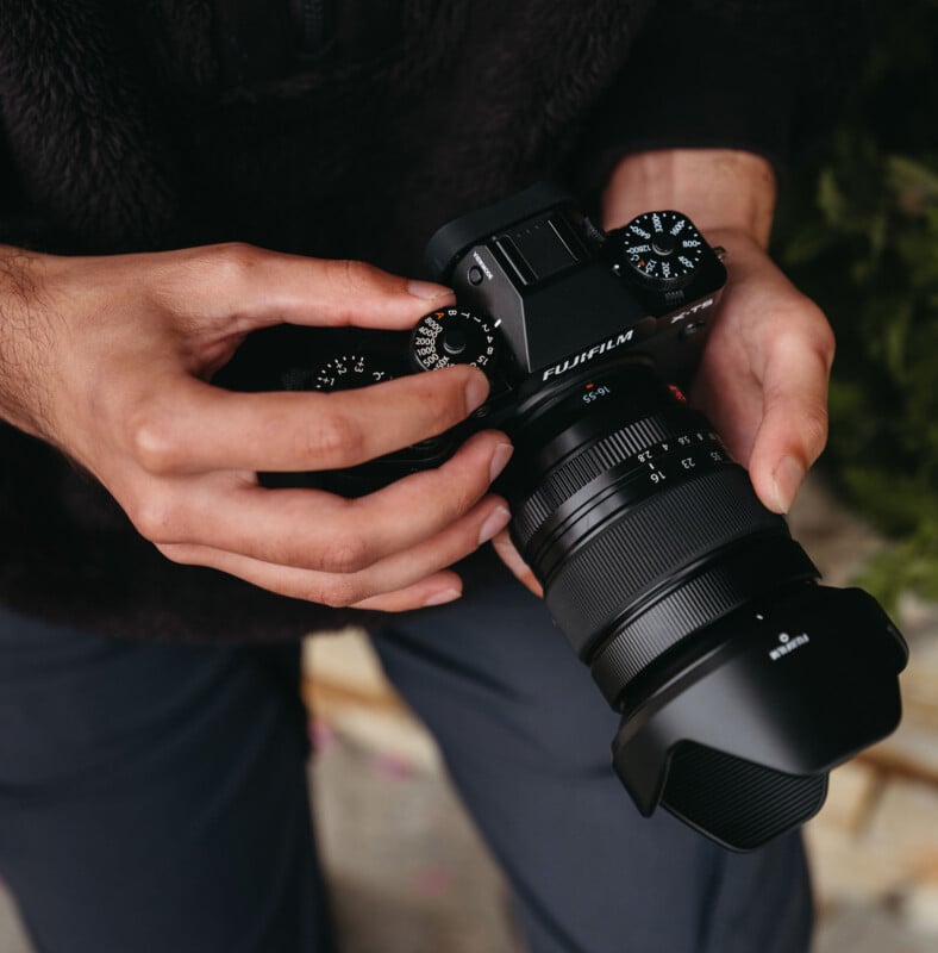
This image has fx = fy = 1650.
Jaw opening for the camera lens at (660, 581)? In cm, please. 7
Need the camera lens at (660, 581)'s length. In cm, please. 14
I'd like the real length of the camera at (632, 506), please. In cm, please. 20
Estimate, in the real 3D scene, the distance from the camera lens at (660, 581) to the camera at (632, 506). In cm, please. 2
